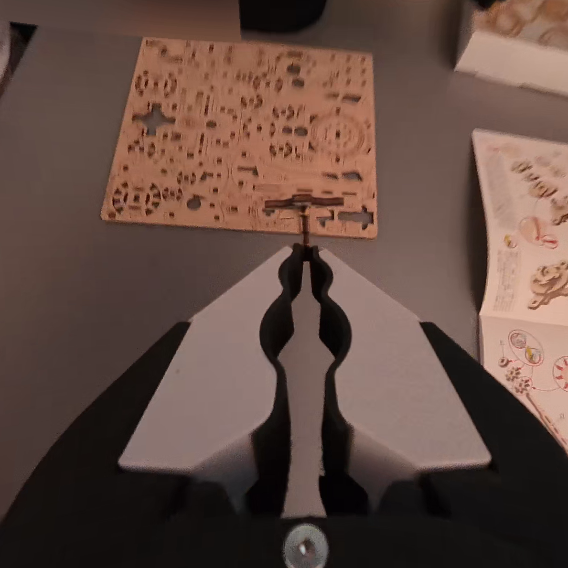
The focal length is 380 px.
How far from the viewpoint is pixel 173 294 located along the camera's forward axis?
0.24 m

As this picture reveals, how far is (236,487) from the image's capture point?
0.07 metres

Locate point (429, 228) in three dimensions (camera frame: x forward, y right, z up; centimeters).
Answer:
(25.9, 10.2, 3.9)

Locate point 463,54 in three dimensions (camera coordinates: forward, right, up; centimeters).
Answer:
(29.1, 14.3, 18.1)

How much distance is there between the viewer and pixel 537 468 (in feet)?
0.20

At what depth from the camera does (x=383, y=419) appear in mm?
70

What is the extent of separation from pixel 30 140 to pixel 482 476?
0.33 m

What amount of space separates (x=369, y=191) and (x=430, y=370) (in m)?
0.20

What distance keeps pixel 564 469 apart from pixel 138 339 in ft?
0.71

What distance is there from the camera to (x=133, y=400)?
0.08m

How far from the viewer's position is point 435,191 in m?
0.27

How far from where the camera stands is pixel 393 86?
300mm

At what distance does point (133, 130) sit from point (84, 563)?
27.9 cm

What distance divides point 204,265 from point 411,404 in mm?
194

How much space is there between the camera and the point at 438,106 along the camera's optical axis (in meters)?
0.29

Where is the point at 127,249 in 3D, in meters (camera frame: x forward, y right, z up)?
(0.252, -0.097, 0.023)

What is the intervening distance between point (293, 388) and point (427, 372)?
15.4 cm

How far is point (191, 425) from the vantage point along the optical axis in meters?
0.07
